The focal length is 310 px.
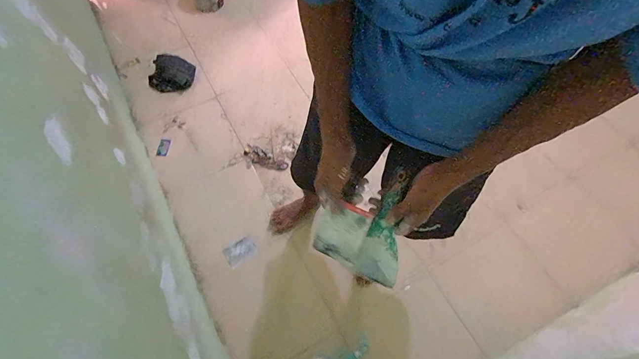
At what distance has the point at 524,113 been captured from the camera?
393 millimetres

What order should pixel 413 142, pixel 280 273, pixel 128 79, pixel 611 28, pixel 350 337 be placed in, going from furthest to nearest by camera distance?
pixel 128 79 > pixel 280 273 > pixel 350 337 > pixel 413 142 > pixel 611 28

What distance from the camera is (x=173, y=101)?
5.288 ft

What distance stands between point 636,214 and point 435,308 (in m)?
1.138

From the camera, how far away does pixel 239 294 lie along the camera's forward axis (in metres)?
1.158

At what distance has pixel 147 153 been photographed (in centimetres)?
139.4

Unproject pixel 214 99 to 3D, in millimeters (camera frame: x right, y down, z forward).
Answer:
(-552, -420, 1611)

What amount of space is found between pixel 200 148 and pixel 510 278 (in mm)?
1463

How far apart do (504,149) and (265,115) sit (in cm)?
130.2

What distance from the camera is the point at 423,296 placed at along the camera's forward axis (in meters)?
1.190

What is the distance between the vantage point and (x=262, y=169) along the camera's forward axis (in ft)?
4.577

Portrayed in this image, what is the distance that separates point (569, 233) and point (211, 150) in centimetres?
166.0

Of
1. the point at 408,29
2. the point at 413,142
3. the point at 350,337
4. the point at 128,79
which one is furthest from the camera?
the point at 128,79

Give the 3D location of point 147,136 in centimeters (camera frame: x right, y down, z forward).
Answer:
(-81.4, -20.1, 144.4)

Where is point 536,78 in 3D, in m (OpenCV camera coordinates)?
(0.259, -0.121, 0.375)

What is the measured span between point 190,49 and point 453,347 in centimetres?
194.6

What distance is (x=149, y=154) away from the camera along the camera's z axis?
1.389 metres

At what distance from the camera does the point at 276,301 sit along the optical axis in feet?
3.827

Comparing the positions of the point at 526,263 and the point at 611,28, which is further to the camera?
the point at 526,263

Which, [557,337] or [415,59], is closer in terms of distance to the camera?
[415,59]

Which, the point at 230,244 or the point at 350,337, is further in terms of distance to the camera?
the point at 230,244

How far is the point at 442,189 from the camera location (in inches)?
18.81

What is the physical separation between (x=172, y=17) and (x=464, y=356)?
2.271 meters
